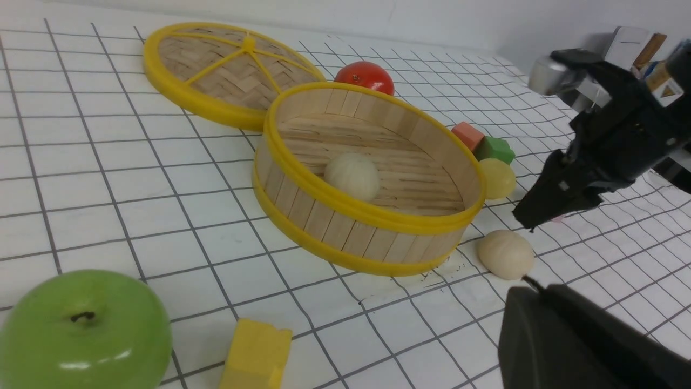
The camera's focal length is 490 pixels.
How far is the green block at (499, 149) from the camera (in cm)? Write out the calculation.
Real size ≈ 4.5 cm
Edge pixels: (477, 147), (514, 152)
Size in the image = √((514 - 477)² + (152 - 147)²) = 37 px
Depth = focal length · real size / size in the image = 490 · 4.5 / 37 = 59.6 cm
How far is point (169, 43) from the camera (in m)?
0.547
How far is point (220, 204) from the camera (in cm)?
41.4
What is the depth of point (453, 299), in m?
0.432
